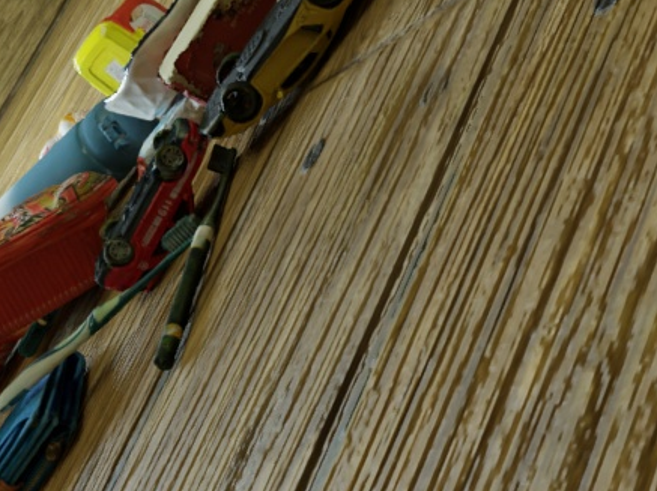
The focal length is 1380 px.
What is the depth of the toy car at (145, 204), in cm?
87.5
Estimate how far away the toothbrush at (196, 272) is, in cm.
79.6
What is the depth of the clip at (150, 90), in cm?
115.5
